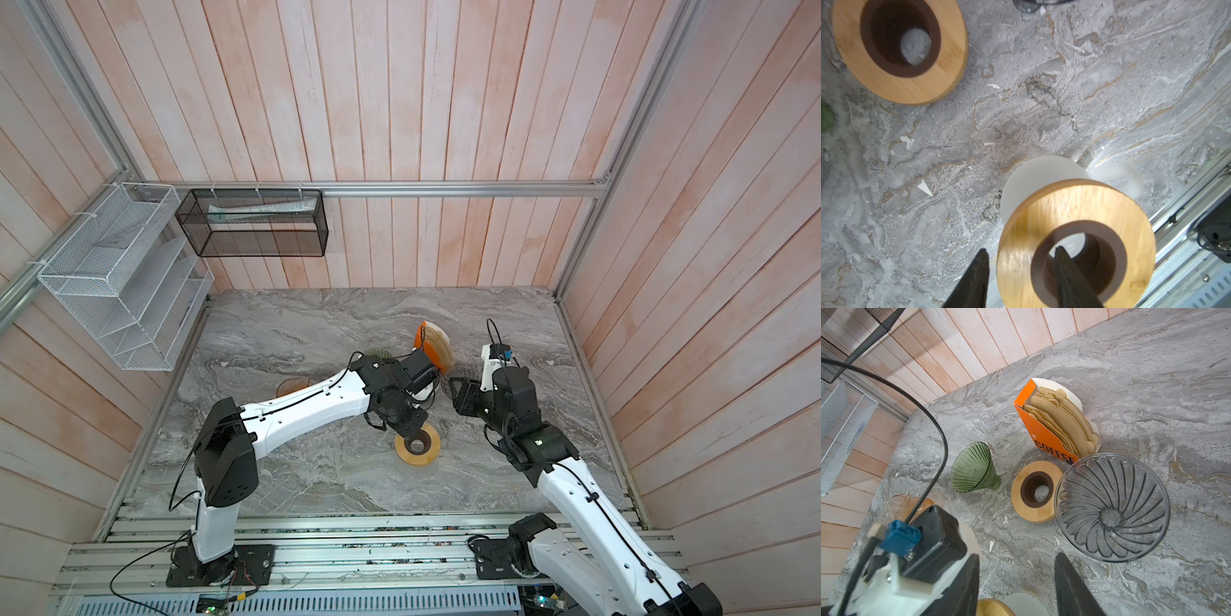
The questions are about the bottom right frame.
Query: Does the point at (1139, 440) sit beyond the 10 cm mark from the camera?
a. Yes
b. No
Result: a
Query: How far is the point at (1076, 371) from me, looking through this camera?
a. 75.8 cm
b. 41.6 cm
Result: b
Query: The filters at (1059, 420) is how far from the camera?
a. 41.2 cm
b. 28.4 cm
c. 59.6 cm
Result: b
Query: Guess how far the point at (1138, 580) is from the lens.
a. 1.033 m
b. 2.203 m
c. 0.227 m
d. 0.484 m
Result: c
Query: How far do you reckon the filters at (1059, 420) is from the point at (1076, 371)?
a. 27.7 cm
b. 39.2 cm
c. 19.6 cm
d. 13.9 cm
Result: c
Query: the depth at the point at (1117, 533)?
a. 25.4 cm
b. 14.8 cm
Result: a
